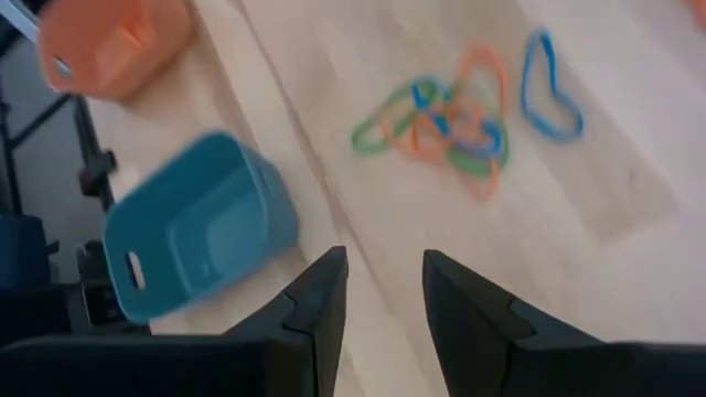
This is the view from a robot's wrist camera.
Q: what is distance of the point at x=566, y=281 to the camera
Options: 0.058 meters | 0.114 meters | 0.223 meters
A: 0.223 meters
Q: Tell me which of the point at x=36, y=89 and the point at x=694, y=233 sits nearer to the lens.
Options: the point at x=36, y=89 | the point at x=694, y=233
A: the point at x=694, y=233
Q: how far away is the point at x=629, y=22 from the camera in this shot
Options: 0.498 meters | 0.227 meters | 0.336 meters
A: 0.227 meters
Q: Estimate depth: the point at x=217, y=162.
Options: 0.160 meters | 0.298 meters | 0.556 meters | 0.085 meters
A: 0.298 meters
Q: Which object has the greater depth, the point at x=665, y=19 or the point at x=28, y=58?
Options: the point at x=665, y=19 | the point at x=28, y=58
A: the point at x=28, y=58
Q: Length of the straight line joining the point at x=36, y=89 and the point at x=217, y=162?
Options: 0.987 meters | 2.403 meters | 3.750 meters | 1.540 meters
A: 2.403 meters
